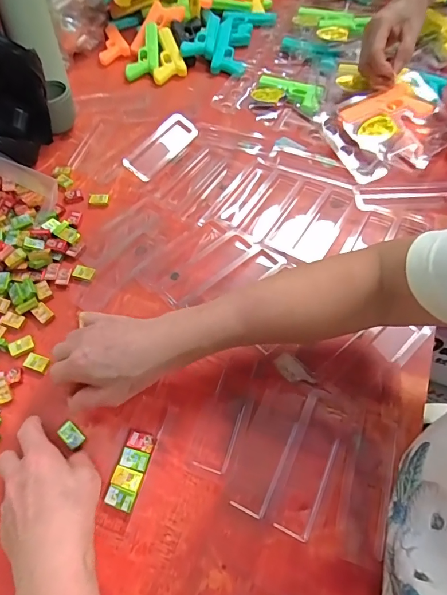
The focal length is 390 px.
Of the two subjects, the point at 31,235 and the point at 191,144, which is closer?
the point at 31,235

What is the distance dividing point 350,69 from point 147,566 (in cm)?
72.6

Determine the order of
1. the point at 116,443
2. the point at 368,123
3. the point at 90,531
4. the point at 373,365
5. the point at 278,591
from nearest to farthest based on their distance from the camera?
the point at 90,531
the point at 278,591
the point at 116,443
the point at 373,365
the point at 368,123

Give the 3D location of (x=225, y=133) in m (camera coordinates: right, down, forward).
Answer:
(0.001, -0.253, 0.615)

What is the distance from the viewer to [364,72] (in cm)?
60.7

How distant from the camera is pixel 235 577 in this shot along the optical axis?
0.319 m

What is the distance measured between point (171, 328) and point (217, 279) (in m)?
0.146

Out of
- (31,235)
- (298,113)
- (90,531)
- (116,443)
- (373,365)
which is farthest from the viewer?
(298,113)

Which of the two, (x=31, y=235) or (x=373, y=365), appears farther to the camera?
(x=31, y=235)

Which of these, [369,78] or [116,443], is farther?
[369,78]

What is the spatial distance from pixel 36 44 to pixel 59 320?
1.534 ft

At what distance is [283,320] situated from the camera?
34.0cm

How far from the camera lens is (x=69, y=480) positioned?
0.285m

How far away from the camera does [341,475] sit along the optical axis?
1.184ft

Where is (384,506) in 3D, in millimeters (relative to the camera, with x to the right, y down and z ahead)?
(137, 181, 350)

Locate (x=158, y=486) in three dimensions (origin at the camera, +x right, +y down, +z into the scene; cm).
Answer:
(-6.1, 17.4, 35.4)

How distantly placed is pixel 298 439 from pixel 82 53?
0.797 meters

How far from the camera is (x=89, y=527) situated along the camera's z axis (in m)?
0.257

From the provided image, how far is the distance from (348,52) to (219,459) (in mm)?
687

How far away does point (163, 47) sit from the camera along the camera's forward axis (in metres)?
0.729

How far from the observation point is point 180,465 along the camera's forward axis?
1.192ft

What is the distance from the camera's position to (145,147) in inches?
23.72

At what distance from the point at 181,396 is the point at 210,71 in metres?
0.603
